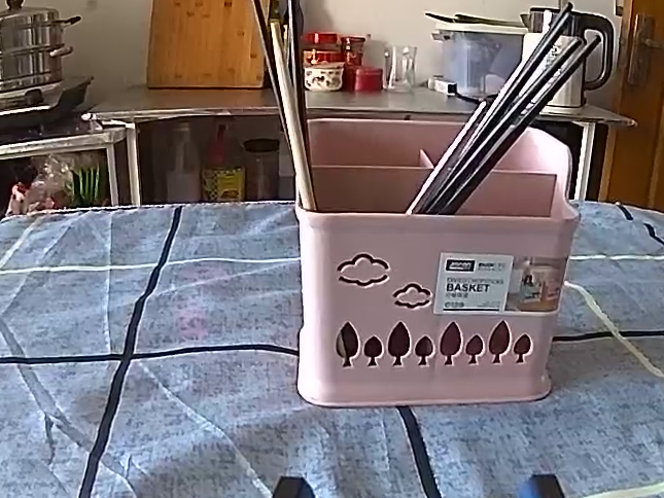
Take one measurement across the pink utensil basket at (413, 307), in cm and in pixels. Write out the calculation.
Physical span ≈ 13.7 cm
Edges: (301, 262), (566, 262)
Apparent span = 566 - 301 = 265 px
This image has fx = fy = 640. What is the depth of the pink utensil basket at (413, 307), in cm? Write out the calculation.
Distance from the camera = focal length · physical span / apparent span = 640 · 13.7 / 265 = 33.1 cm
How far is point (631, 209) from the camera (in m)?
0.691
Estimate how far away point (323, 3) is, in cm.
149.2
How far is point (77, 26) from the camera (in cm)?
135.5
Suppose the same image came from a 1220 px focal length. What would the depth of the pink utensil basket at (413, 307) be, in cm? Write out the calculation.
Distance from the camera = focal length · physical span / apparent span = 1220 · 13.7 / 265 = 63.1 cm
